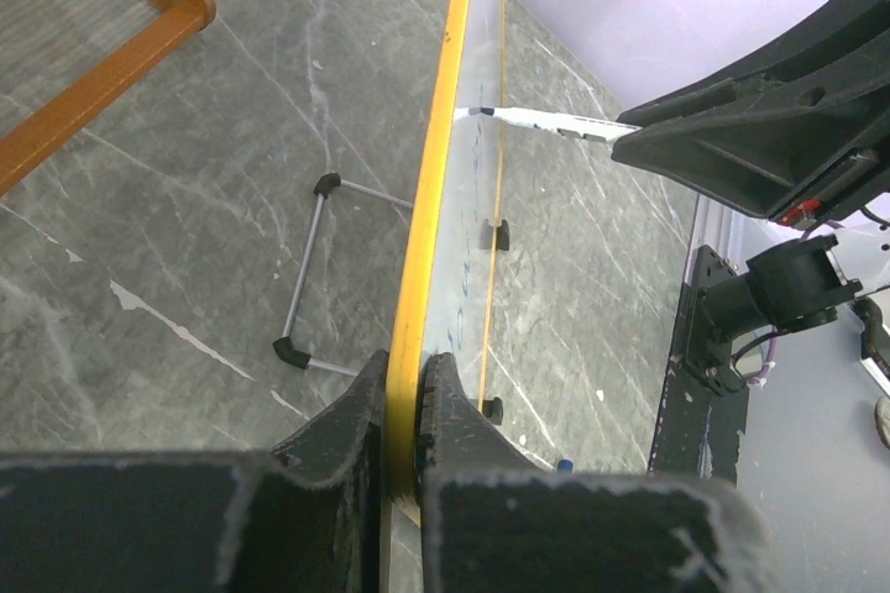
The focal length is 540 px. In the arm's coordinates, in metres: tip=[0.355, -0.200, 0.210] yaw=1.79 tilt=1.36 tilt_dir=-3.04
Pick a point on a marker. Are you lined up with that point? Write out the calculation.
Marker: at (598, 130)
Spot straight below the gripper: (249, 460)
Offset right in the image ≈ 0.095 m
Offset up in the image ≈ 0.132 m
Image right, in the arm's axes = (cos(yaw), sin(yaw)) = (cos(1.79), sin(1.79)) = (-0.217, 0.976)
Image up, in the arm's axes = (-sin(yaw), cos(yaw)) = (-0.976, -0.217)
Move = offset right * image right + offset up * image up = 0.095 * (-0.217, 0.976) + 0.132 * (-0.976, -0.217) = (-0.149, 0.064) m
Target = tip + move = (0.355, -0.200) + (-0.149, 0.064) = (0.206, -0.136) m
Length of the move = sqrt((-0.149)^2 + 0.064^2) = 0.162 m
Lined up (within 0.02 m)? 0.162 >= 0.02, so no
